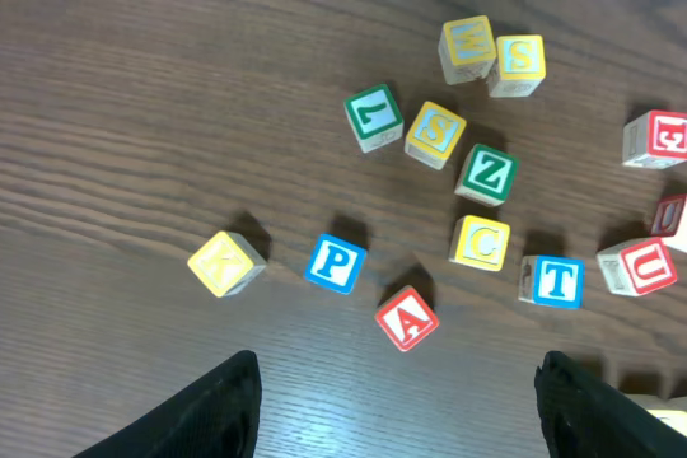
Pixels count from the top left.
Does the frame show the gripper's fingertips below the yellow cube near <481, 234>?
Yes.
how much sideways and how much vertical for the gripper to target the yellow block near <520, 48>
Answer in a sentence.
For the TCP to aim directly at the yellow block near <520, 48>, the required in-plane correction is 8.3 centimetres right and 6.0 centimetres up.
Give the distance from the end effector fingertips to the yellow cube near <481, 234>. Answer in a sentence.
From the end effector fingertips to the yellow cube near <481, 234> it is 17.5 centimetres.
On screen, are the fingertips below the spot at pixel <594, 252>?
Yes.
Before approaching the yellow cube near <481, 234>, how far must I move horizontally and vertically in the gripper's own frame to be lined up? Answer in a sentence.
Aligning the claw with the yellow cube near <481, 234> in gripper coordinates takes 5.5 centimetres right and 4.5 centimetres down.
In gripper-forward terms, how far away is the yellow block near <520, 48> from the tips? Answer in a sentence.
Depth-wise, along the approach, the yellow block near <520, 48> lies in front of the fingers by 22.3 centimetres.
